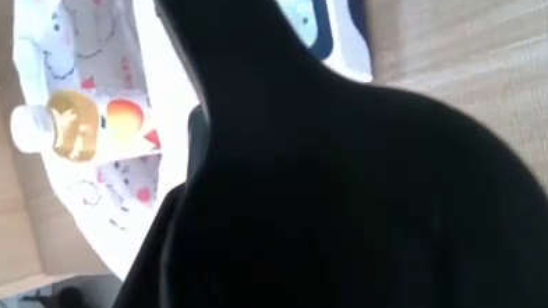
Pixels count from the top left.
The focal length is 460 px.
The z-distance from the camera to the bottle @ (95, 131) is 39.5 cm.
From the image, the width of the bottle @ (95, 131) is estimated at 6.1 cm.
